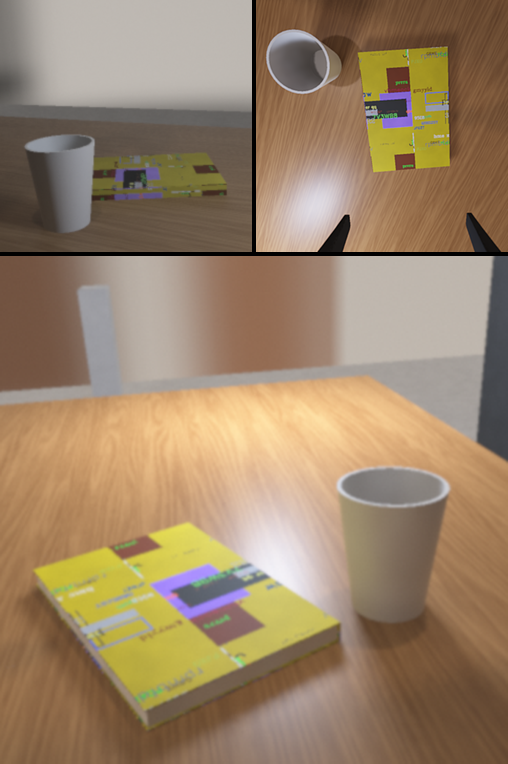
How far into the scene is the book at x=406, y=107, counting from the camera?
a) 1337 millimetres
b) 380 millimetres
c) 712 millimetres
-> b) 380 millimetres
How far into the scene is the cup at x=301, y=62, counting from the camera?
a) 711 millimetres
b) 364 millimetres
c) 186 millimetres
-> b) 364 millimetres
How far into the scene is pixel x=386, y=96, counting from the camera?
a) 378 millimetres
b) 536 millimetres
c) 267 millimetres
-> a) 378 millimetres
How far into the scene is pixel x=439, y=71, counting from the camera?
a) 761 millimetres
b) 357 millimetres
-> b) 357 millimetres
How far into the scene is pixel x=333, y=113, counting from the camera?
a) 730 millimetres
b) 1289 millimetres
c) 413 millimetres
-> c) 413 millimetres
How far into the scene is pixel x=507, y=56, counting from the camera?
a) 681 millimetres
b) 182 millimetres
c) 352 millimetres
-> c) 352 millimetres
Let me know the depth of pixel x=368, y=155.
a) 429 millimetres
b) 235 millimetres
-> a) 429 millimetres
